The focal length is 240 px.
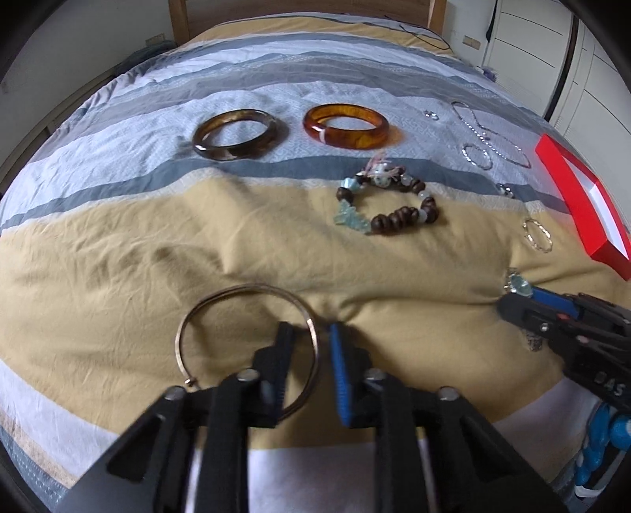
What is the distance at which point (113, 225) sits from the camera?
0.430ft

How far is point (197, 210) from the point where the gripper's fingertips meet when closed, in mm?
98

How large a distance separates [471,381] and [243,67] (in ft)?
1.734

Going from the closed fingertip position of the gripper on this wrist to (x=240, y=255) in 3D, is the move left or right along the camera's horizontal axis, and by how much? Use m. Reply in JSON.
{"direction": "left", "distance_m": 0.036}

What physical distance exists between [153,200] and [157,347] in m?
0.106

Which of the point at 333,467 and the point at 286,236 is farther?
the point at 286,236

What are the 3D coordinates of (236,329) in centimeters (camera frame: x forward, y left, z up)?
(10.2, 3.4, -2.8)

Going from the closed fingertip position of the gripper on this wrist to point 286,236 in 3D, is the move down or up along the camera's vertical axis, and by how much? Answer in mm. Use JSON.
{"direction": "up", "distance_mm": 49}

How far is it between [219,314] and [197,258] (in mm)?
34

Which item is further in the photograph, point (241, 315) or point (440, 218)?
point (440, 218)

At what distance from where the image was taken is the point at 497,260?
121mm

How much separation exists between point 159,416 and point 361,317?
9.0 cm

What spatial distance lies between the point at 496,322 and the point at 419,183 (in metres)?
0.100

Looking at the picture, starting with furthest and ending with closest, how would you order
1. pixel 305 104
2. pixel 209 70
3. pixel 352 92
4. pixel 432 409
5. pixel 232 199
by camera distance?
1. pixel 209 70
2. pixel 352 92
3. pixel 305 104
4. pixel 232 199
5. pixel 432 409

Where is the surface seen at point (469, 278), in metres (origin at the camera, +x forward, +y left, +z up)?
(0.112, -0.085, -0.007)

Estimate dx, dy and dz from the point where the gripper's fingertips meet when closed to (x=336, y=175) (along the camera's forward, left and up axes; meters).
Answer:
(0.023, -0.016, 0.095)

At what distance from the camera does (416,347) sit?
9.7cm

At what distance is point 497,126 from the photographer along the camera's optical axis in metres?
0.240

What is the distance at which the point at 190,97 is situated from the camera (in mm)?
255

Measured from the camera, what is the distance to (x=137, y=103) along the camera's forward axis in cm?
28.8

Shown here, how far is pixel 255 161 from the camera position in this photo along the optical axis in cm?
16.3

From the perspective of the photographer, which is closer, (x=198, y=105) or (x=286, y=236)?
(x=286, y=236)

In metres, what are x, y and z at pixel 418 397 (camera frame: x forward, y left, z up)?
(0.067, -0.036, -0.044)

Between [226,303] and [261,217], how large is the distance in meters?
0.049

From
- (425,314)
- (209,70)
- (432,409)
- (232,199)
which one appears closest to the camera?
(432,409)

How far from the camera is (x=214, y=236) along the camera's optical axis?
124mm

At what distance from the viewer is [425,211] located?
12.9 centimetres
